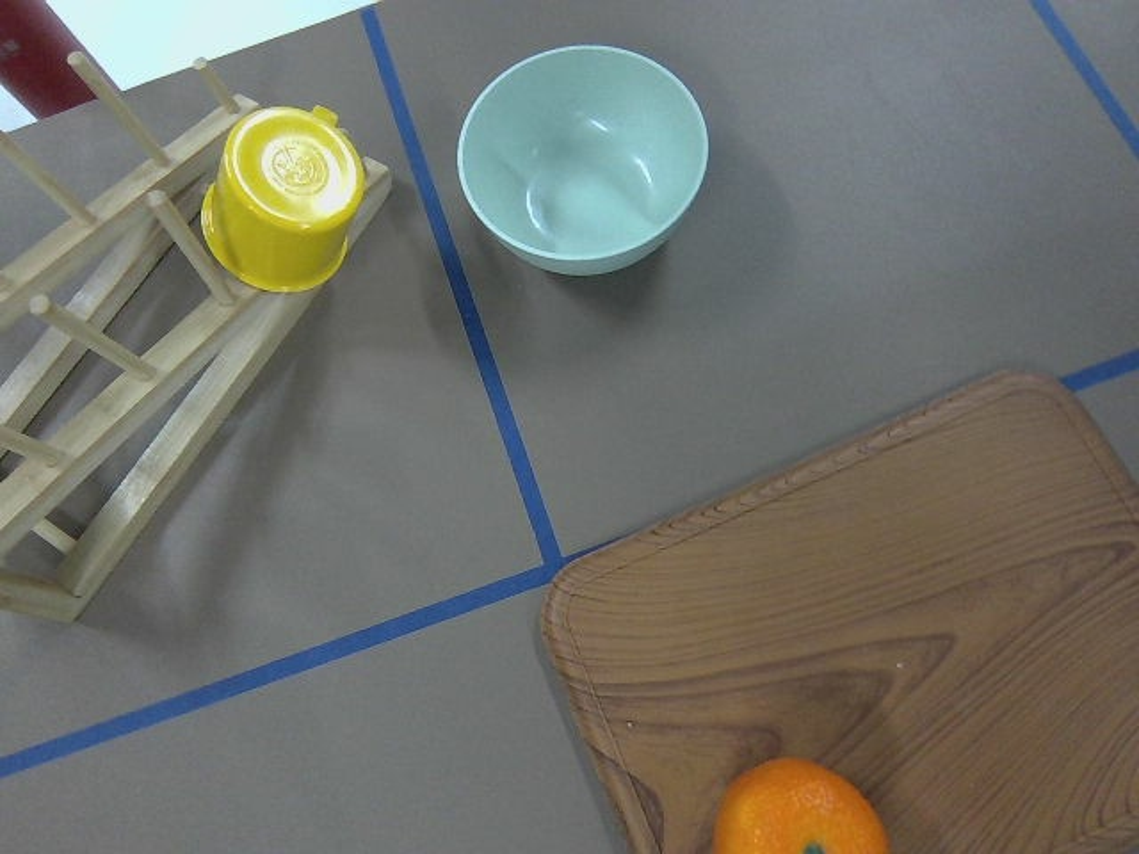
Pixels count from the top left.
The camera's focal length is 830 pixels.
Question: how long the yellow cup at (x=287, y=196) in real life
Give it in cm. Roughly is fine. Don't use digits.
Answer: ten centimetres

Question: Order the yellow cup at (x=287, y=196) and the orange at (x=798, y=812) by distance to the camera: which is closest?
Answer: the orange

